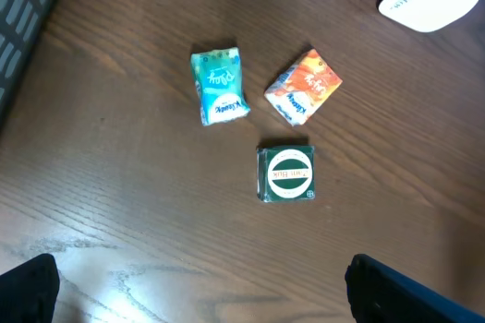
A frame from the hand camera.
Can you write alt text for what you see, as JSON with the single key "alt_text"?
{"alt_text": "Three small colourful packets on a dark brown wooden surface, with black gripper fingers at the lower corners."}
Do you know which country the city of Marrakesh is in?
Morocco
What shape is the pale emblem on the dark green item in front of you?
A circle
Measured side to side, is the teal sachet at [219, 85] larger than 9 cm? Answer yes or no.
No.
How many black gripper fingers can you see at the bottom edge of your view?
You can see two black gripper fingers.
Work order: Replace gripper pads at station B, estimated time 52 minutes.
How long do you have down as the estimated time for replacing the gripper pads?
The estimated time is 52 minutes.
